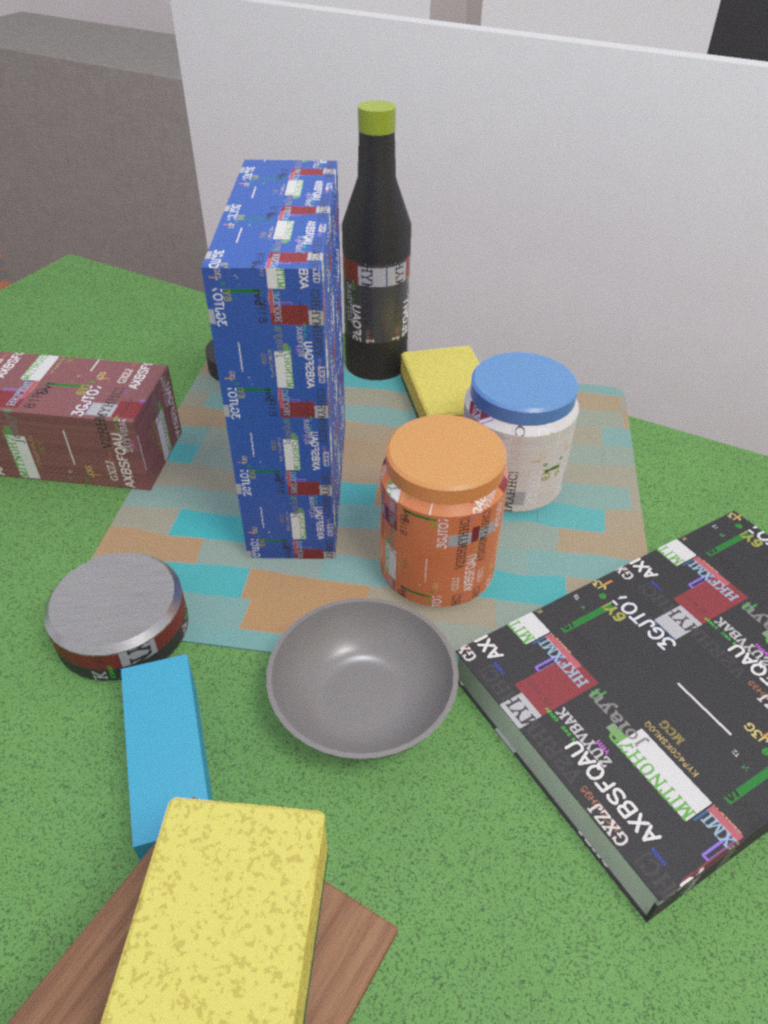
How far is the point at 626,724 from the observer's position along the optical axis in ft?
1.435

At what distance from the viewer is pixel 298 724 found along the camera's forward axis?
0.446 metres

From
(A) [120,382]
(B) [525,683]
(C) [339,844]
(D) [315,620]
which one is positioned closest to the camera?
(C) [339,844]

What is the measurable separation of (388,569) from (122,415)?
0.231 metres

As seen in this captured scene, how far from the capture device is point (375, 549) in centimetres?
57.2

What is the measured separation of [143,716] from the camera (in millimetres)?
427

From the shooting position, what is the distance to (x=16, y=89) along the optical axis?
1825 millimetres

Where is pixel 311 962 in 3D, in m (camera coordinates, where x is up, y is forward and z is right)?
(-0.174, 0.300, -0.028)

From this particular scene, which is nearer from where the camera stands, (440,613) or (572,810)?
(572,810)

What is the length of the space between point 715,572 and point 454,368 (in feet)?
0.960

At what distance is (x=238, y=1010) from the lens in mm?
258

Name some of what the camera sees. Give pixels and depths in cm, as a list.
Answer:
- bottle (376, 252): 64.8 cm
- can (116, 615): 47.9 cm

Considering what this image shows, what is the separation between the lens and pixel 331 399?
1.648 ft

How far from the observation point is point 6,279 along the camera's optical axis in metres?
2.499

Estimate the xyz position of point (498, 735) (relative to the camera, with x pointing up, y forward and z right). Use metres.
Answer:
(-0.133, 0.462, 0.068)

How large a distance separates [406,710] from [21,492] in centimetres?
36.3

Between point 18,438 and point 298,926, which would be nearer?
point 298,926

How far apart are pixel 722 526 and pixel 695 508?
5.6 centimetres
